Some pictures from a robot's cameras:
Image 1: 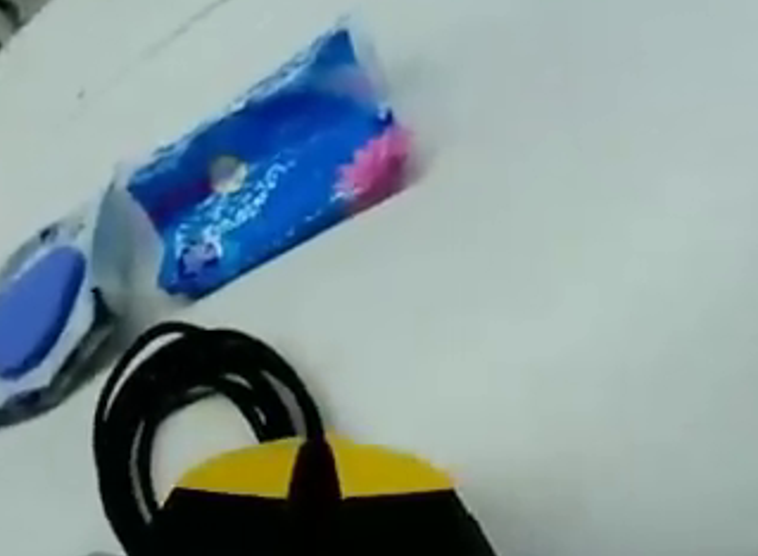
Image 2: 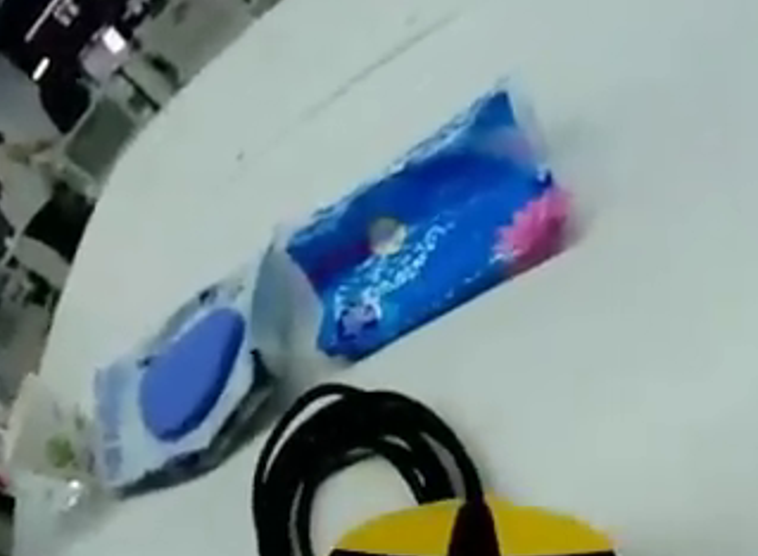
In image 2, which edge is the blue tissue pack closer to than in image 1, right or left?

Right

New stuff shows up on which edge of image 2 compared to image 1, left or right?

Left

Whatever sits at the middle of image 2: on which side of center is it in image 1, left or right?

Left

